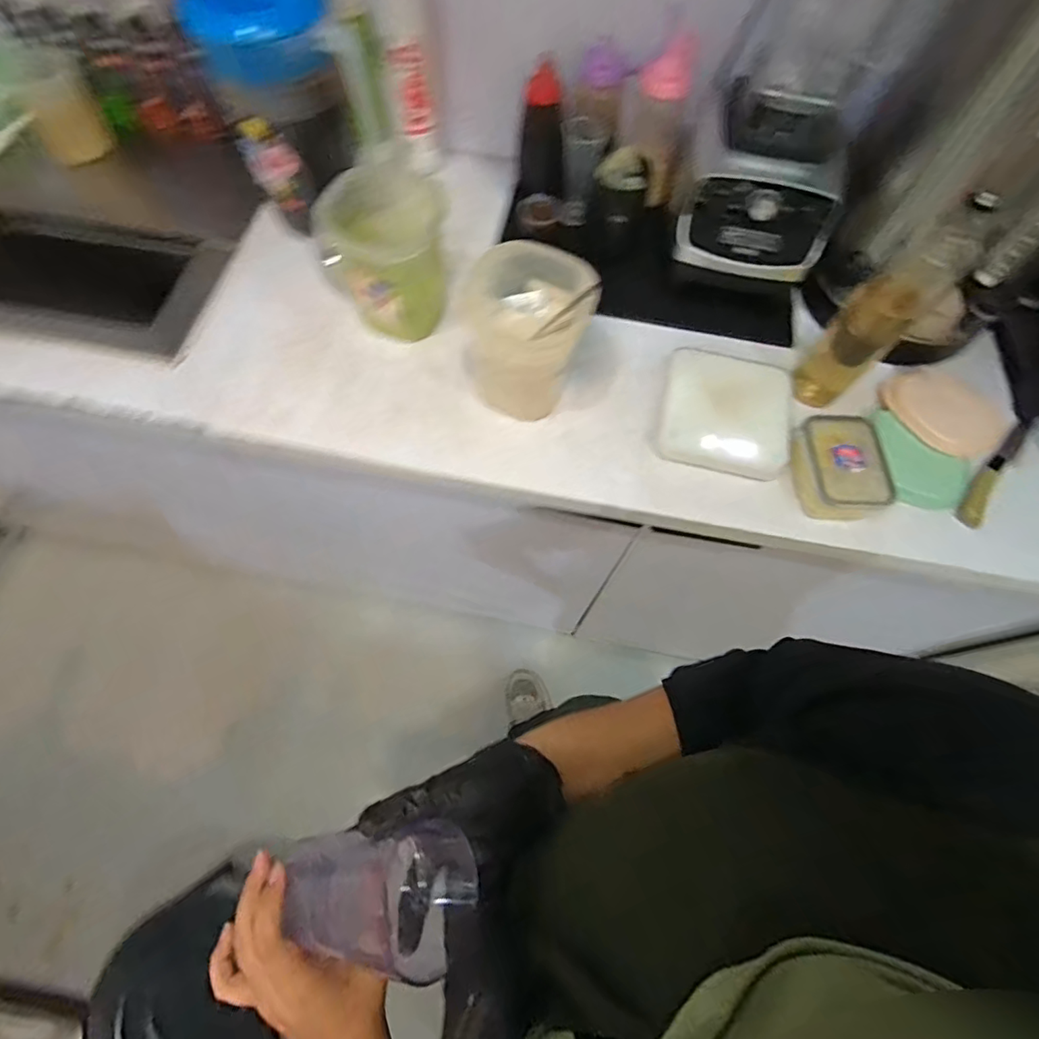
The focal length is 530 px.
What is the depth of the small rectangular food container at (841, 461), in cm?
64.5
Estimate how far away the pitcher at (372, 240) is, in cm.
66.9
